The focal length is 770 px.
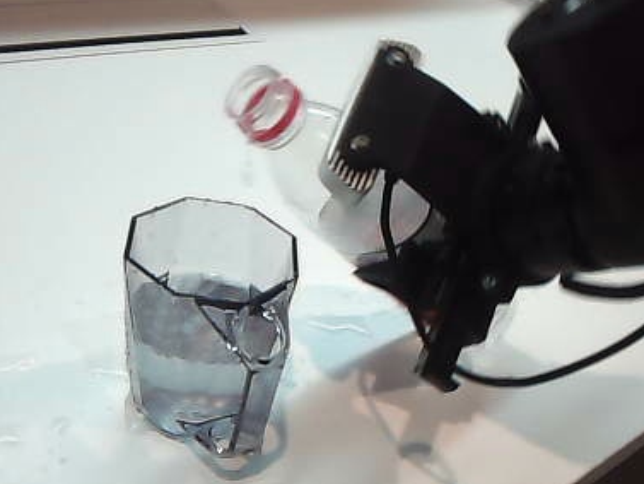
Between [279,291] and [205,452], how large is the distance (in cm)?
10.6

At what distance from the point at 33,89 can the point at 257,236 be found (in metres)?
0.344

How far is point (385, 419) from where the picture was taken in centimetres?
43.6

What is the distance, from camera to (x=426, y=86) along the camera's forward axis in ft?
1.115

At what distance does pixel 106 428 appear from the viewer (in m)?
0.398

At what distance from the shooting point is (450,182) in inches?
13.55

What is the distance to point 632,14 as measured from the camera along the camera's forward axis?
0.257 meters

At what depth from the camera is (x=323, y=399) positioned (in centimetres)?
44.0

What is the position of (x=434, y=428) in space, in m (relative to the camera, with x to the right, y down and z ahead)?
(0.065, 0.107, 0.436)

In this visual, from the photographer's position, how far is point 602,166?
28.5cm

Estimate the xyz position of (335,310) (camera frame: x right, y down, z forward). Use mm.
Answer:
(9, 45, 506)

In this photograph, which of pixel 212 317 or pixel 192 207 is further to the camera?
pixel 192 207

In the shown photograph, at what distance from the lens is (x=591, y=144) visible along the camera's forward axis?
282 millimetres

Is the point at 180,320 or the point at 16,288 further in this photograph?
the point at 16,288

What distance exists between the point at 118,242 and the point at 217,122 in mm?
189

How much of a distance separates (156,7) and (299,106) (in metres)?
0.532

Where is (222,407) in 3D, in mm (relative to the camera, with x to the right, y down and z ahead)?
(-48, 80, 373)

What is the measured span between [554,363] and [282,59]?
0.444m

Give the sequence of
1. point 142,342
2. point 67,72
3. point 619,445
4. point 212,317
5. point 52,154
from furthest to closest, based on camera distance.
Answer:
point 67,72
point 52,154
point 619,445
point 142,342
point 212,317

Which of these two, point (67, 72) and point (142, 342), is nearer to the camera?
point (142, 342)

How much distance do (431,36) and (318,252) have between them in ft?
1.591

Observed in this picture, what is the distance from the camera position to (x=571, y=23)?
264 mm

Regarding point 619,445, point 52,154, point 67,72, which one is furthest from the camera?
point 67,72
